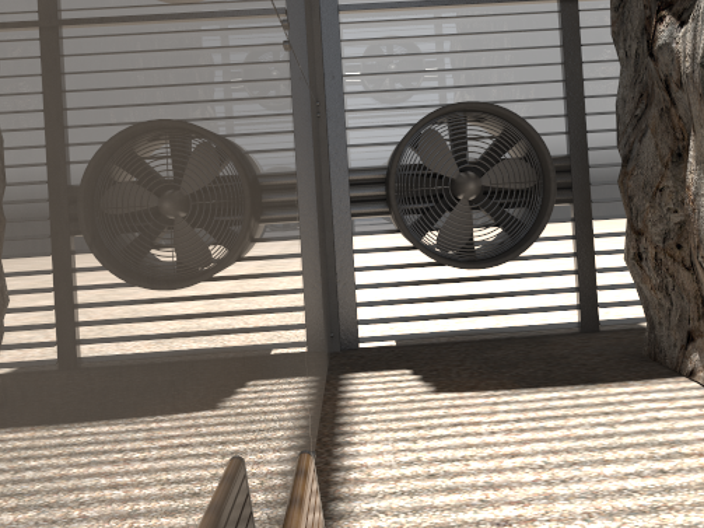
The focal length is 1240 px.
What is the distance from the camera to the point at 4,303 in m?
1.17

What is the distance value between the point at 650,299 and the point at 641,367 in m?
0.59

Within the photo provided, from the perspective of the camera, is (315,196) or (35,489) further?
(315,196)

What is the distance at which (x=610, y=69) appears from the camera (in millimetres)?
13145

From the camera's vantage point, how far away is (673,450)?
7.30m

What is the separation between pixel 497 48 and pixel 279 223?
8356 mm

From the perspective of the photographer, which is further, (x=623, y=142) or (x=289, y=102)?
(x=623, y=142)

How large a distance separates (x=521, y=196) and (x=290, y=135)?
6.76 meters

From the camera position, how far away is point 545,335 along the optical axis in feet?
43.2

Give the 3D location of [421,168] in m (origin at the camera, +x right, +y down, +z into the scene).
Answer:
(0.68, -0.93, 12.05)

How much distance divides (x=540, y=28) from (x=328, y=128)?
253 centimetres

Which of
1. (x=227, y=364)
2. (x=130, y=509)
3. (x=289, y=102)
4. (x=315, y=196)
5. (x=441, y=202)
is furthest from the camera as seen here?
(x=441, y=202)

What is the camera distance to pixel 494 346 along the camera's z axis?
12.6 metres

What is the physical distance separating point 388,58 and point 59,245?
1198 centimetres

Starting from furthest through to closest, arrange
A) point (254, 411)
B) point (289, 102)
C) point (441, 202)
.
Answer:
1. point (441, 202)
2. point (289, 102)
3. point (254, 411)

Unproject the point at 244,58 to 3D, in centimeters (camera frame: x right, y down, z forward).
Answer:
(-34, -66, 396)

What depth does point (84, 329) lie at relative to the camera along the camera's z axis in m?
1.49

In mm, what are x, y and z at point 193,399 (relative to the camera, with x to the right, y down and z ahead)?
(-295, 253, 2391)

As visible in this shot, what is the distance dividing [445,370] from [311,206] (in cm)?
265

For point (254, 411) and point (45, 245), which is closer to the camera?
point (45, 245)

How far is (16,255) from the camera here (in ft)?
3.98

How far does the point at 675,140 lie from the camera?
9838 mm

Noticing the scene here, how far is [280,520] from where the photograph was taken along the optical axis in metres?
4.42
